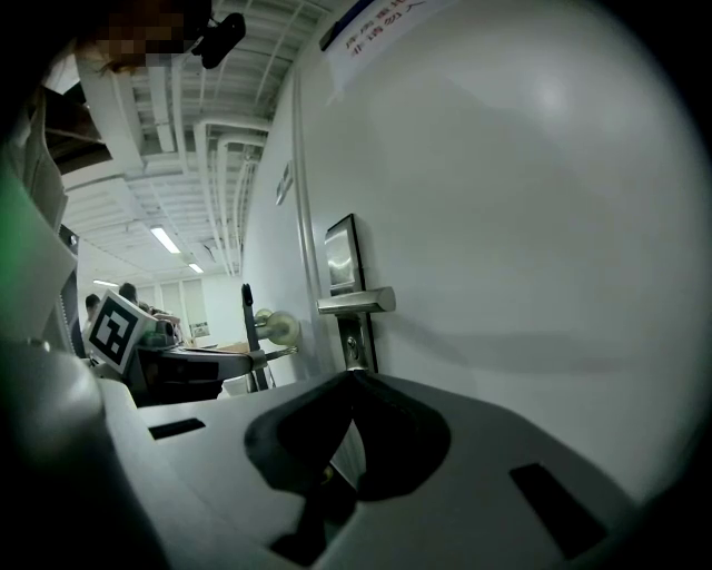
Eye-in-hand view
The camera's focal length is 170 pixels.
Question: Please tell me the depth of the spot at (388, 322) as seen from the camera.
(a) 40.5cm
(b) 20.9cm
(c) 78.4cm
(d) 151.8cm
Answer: (b)

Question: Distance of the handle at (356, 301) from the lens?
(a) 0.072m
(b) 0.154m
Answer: (b)

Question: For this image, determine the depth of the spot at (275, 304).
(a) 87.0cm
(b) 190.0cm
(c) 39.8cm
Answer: (a)

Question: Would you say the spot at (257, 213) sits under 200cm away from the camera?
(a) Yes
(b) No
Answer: (a)

